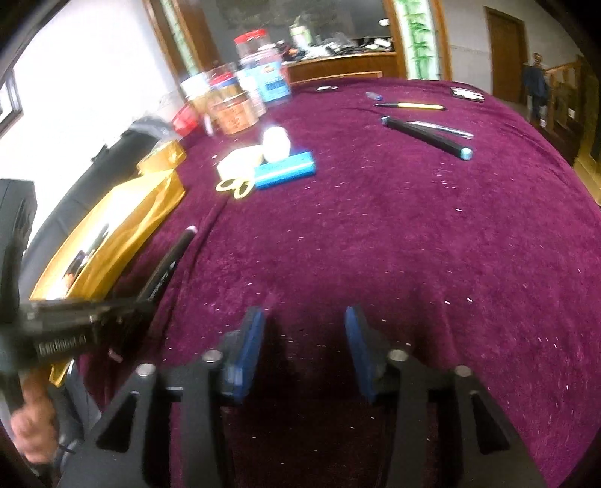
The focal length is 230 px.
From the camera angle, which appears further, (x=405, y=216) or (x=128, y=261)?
(x=128, y=261)

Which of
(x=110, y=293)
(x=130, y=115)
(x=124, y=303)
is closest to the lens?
(x=124, y=303)

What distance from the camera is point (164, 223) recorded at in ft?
0.84

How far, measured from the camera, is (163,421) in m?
0.05

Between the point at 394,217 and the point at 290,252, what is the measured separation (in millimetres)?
85

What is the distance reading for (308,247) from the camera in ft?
0.55

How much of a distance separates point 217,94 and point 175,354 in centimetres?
44.5

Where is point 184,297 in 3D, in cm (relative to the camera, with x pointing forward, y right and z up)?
(16.6, -9.3, -3.5)

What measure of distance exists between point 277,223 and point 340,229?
0.182 feet

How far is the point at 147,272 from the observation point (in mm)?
200

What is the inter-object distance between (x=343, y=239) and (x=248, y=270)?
0.240ft

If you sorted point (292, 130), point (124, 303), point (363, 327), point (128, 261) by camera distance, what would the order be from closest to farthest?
point (363, 327), point (124, 303), point (128, 261), point (292, 130)

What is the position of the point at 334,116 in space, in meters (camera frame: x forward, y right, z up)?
(0.354, 0.059, 0.242)

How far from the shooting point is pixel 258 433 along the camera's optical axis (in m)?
0.09

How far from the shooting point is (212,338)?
0.14 metres

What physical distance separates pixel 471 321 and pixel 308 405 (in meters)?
0.10

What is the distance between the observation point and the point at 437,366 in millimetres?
94

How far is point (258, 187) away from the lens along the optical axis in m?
0.23

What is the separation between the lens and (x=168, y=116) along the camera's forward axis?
4.464ft

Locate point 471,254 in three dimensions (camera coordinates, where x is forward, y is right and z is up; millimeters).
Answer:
(127, 117, -1)

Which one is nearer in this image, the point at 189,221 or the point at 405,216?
the point at 405,216

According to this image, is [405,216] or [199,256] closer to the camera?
[405,216]

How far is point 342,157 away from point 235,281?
0.18 metres
